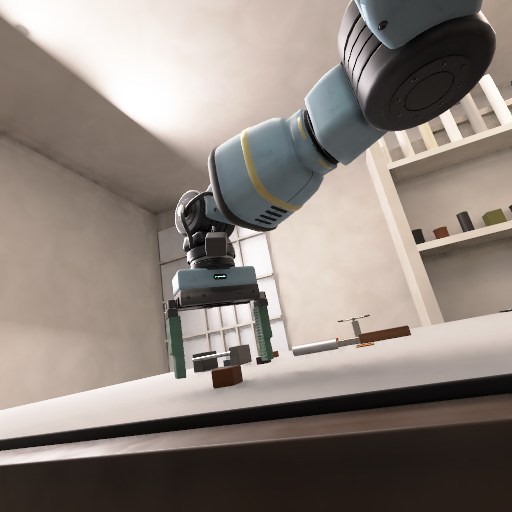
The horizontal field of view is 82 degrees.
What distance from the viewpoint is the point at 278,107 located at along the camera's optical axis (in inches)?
111.87

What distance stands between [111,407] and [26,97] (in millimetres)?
2869

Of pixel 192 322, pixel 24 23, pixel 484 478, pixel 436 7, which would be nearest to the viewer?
pixel 484 478

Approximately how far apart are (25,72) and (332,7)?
7.312 feet

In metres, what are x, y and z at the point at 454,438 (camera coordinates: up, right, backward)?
(-0.082, 0.089, -0.132)

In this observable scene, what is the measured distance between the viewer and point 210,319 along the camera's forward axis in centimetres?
367.3

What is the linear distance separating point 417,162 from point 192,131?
6.746ft

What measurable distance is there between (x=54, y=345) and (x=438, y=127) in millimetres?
3663

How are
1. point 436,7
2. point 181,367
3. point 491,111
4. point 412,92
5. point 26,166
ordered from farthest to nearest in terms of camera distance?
point 26,166 → point 491,111 → point 181,367 → point 412,92 → point 436,7

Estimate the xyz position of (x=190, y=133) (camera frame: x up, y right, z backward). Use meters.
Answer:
(1.231, -0.658, -2.958)

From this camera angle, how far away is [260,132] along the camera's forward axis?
1.081 feet

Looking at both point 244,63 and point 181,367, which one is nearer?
point 181,367

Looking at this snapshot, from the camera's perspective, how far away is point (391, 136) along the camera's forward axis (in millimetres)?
3441

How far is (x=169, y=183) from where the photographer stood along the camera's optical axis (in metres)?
3.71

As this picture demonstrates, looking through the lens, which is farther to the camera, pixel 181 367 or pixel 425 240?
pixel 425 240

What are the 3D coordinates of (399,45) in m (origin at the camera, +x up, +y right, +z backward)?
(0.143, 0.098, -0.201)

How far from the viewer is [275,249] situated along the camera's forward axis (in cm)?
362.6

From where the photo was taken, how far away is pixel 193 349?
366.1 cm

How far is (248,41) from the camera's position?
2.18m

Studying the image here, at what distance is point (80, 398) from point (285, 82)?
2.73 m

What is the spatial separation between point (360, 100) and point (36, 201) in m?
3.24

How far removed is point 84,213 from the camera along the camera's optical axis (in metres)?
3.17

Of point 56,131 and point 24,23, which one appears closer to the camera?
point 24,23
